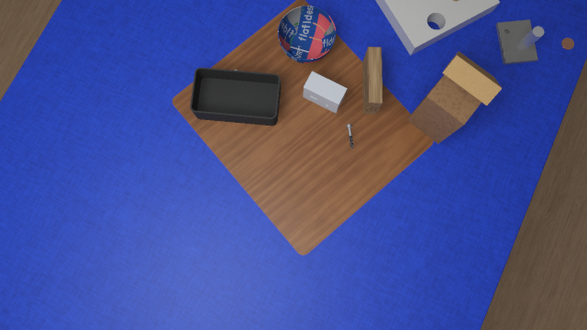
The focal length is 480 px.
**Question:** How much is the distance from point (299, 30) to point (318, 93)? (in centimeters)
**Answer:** 14.8 centimeters

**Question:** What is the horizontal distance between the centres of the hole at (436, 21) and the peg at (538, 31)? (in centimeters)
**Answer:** 16.5 centimeters

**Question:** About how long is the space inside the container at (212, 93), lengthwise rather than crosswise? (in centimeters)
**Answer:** 14.2 centimeters

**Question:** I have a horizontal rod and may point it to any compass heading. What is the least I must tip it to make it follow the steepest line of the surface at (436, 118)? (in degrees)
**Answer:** 90°

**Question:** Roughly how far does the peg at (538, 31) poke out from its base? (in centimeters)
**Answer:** 5.8 centimeters

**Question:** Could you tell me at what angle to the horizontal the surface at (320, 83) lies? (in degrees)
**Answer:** 0°

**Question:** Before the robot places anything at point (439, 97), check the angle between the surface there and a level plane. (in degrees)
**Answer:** 0°

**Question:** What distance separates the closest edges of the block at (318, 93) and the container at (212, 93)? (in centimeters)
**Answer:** 4.1 centimeters

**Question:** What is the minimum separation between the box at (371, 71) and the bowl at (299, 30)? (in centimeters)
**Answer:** 5.7 centimeters

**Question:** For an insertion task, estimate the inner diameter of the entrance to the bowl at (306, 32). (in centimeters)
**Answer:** 9.7 centimeters

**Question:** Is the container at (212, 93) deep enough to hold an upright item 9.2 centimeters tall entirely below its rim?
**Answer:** no

